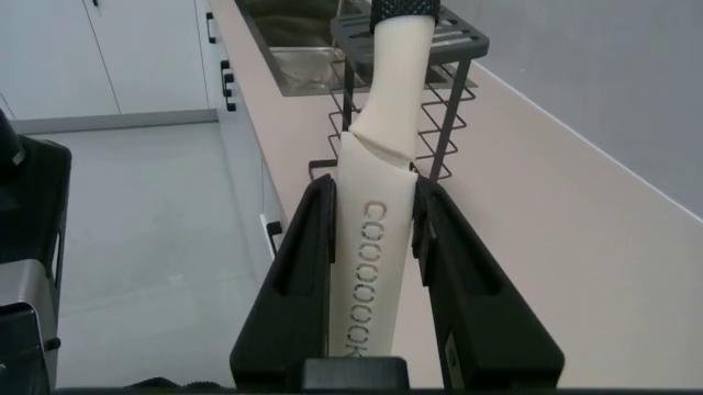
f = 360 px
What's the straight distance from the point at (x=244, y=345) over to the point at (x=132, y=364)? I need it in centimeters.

~111.7 cm

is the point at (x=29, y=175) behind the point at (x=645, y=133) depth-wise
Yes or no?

No

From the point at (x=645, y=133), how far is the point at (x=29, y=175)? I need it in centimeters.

~84.2 cm

